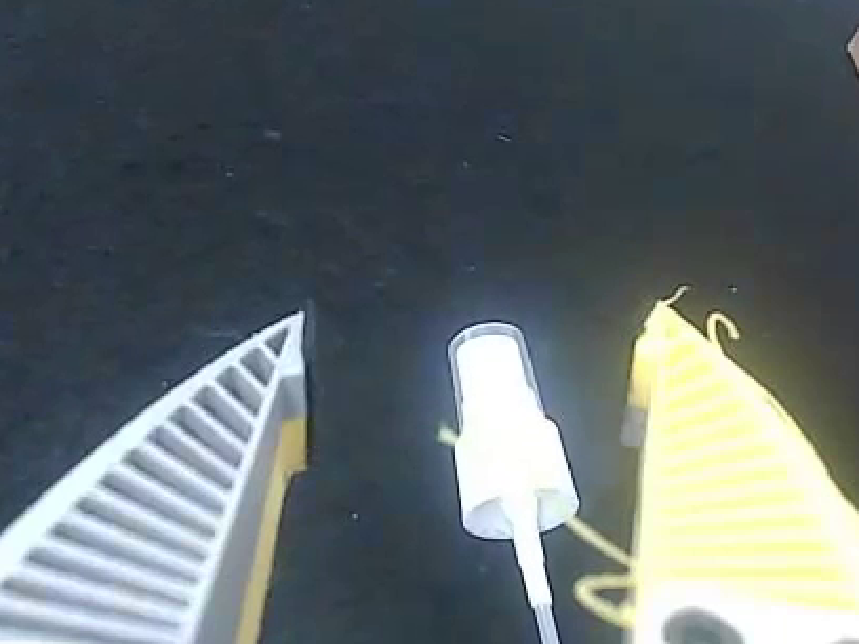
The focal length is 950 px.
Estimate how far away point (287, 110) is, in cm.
27.5
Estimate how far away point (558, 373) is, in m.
0.23
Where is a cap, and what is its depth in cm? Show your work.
Location: (508, 447)
Edge pixels: (473, 534), (577, 506)
Apparent size = sqrt((577 - 473)^2 + (534 - 506)^2) = 108 px
True size: about 2.1 cm
Distance from the camera = focal length * true size / apparent size = 950 * 2.1 / 108 = 18.5 cm
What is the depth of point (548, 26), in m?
0.33
